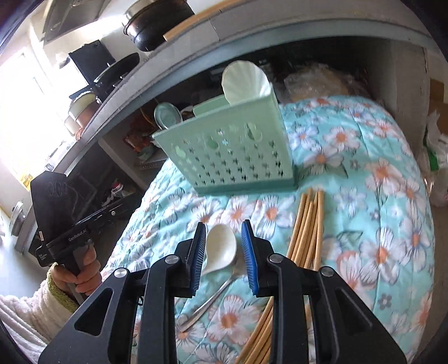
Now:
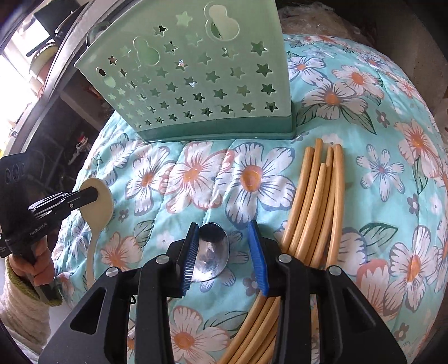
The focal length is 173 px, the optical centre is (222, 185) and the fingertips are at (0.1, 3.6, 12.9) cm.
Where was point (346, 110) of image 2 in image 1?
[328, 166]
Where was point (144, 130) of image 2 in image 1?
[200, 187]
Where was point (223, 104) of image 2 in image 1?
[254, 173]
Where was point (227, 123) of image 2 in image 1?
[256, 183]
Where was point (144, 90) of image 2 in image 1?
[205, 162]
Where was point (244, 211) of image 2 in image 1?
[267, 232]
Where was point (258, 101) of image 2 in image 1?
[273, 171]
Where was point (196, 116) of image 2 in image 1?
[238, 179]
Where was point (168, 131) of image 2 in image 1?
[219, 188]
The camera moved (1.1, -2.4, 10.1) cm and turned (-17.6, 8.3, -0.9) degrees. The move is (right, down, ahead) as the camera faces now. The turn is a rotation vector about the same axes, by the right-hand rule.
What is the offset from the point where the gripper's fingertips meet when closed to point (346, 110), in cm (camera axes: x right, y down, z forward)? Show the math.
In image 1: (328, 166)
Lens distortion: too large to triangulate
Depth by eye: about 11.6 cm
Right of the camera: about 11.3 cm
Down from the camera: about -6.8 cm
From the fingertips = (right, down, depth) - fingertips = (11.3, -6.8, 11.6) - (0.1, 3.6, 12.9) = (11.2, -10.4, -1.3) cm
Between the fingers? no
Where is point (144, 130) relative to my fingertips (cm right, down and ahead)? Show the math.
In image 1: (200, 187)
Lens distortion: too large to triangulate
Depth by eye: about 18.4 cm
Right of the camera: about -9.3 cm
Down from the camera: about -6.6 cm
From the fingertips = (right, down, depth) - fingertips = (-9.3, -6.6, 18.4) - (0.1, 3.6, 12.9) = (-9.4, -10.2, 5.5) cm
Between the fingers? no
